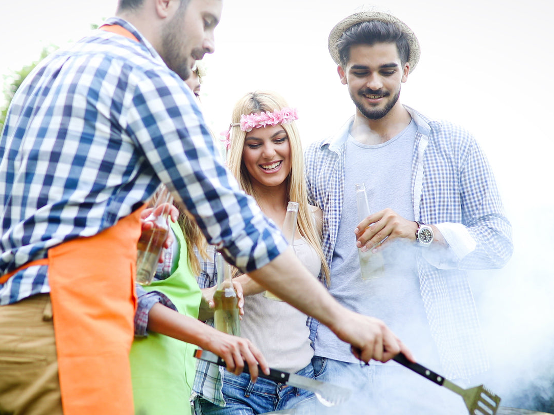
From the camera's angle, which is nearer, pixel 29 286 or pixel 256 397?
pixel 29 286

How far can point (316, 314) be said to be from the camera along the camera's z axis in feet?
5.34

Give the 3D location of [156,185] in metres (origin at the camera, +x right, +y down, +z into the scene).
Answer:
(-0.32, -0.06, 1.60)

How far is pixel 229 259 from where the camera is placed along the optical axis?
5.23ft

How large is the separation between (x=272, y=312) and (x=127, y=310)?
1.36 metres

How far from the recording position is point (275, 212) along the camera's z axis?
305cm

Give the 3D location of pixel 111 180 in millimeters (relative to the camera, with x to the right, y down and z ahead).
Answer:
(-405, -67, 1473)

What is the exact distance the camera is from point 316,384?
2.05m

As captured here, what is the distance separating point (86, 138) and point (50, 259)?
0.30m

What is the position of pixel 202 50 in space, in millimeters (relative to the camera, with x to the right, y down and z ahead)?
(-220, -463, 1794)

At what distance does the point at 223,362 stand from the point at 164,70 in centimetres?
93

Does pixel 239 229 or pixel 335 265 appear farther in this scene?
pixel 335 265

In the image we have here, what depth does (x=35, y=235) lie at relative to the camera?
1429 millimetres

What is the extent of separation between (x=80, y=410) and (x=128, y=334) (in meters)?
0.22

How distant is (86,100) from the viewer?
1.46 meters

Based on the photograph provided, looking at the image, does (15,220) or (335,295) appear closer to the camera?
(15,220)

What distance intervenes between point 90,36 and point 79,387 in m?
0.93

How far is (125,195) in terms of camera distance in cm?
152

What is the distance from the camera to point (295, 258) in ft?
5.21

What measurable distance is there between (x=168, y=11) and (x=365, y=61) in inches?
56.4

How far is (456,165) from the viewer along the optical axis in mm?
2919
